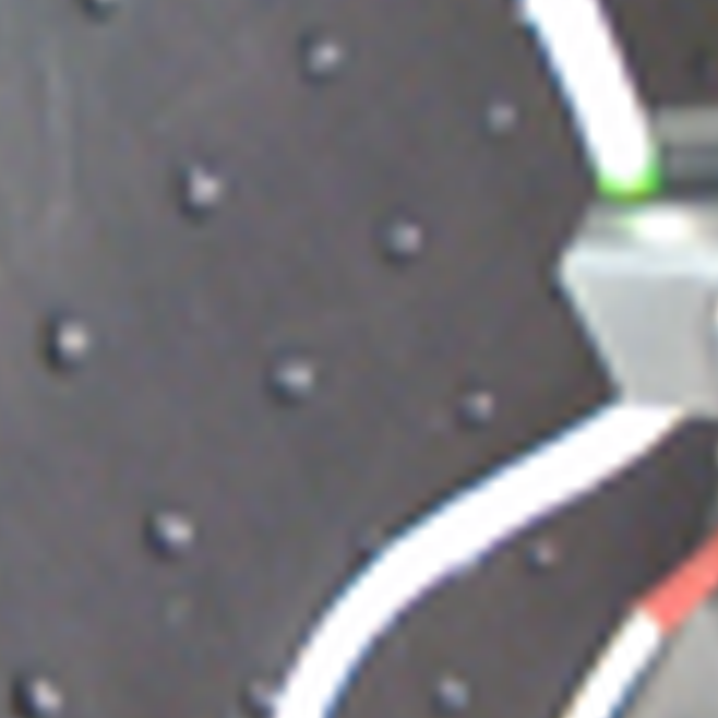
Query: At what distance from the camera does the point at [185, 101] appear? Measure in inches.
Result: The depth is 6.5 in.
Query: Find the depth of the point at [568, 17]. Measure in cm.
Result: About 13.7 cm.
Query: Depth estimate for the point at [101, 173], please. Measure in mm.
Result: About 159 mm.
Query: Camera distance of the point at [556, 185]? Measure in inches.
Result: Roughly 8.1 in from the viewpoint.
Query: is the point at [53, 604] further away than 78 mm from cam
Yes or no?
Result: yes
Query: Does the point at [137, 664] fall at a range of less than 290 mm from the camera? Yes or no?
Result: yes
